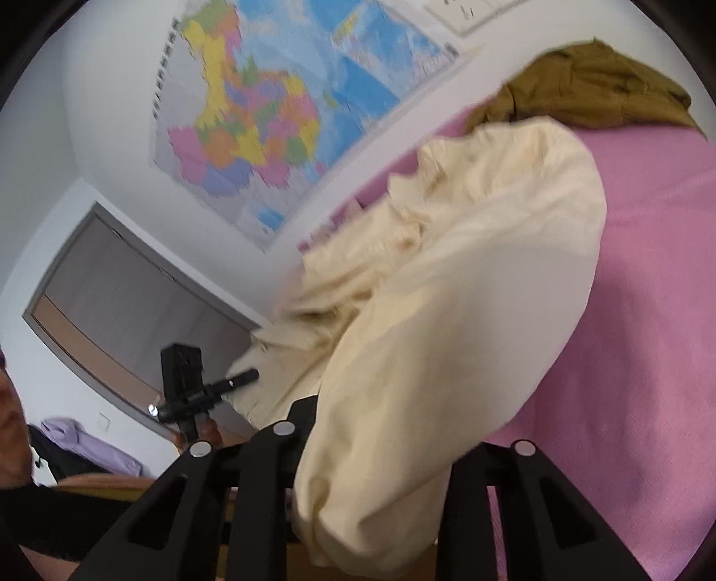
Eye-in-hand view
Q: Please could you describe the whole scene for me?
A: The view is tilted and shows a black gripper in the foreground with cream fabric between its jaws, above a pink cloth surface where a crumpled olive-brown fabric item also lies. Behind it are white walls with a colourful map and a grey-brown door. At the left, part of a person is visible near another black device, with a lavender cloth item further back.
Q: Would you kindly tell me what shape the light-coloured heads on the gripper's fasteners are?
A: Round.
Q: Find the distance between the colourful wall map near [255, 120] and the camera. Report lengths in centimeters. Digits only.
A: 51.8
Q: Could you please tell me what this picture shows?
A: A black gripper is holding a piece of cream-coloured fabric over a pink-covered surface in a room with a colourful map on the wall.
